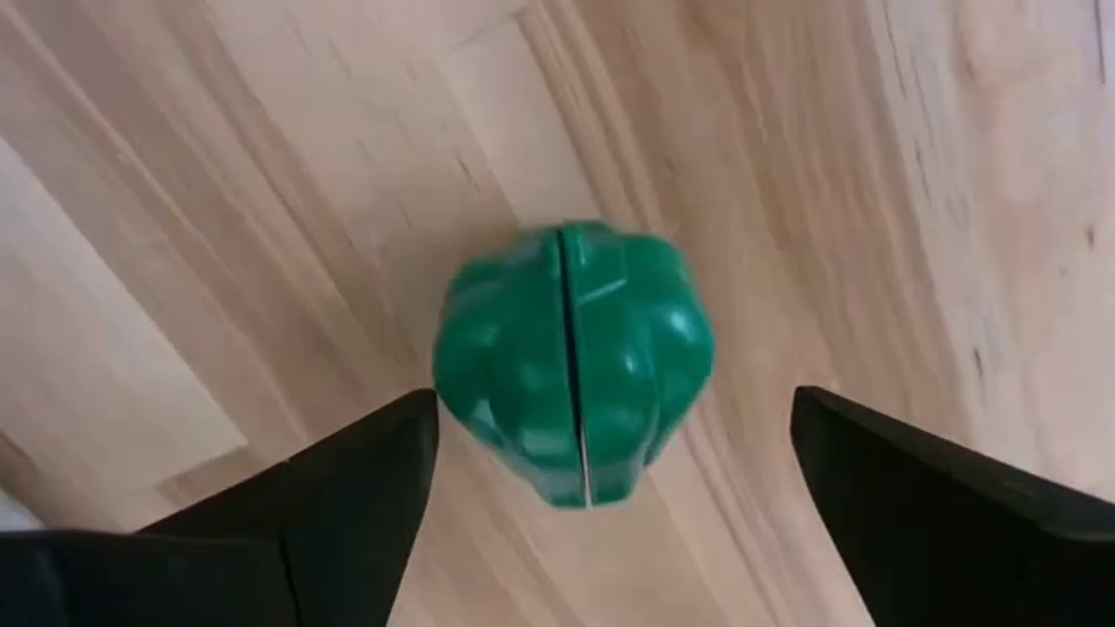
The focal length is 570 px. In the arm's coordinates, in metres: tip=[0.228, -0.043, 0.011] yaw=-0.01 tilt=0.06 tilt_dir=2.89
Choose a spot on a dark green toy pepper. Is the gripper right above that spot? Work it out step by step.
Dark green toy pepper: at (574, 359)
Spot straight below the gripper: (623, 410)
Offset right in the picture ≈ -0.009 m
Offset up in the picture ≈ 0.018 m
Picture right, in the arm's axes = (cos(yaw), sin(yaw)) = (cos(-0.01), sin(-0.01)) = (1.000, -0.010)
Picture up, in the arm's axes = (-sin(yaw), cos(yaw)) = (0.010, 1.000)
Move = offset right × picture right + offset up × picture up = -0.009 × (1.000, -0.010) + 0.018 × (0.010, 1.000) = (-0.009, 0.018) m
New position = tip + move = (0.228, -0.043) + (-0.009, 0.018) = (0.219, -0.025) m
Length of the move = √((-0.009)² + 0.018²) = 0.02012 m
Lined up (within 0.02 m)? 0.02012 ≥ 0.02, so no
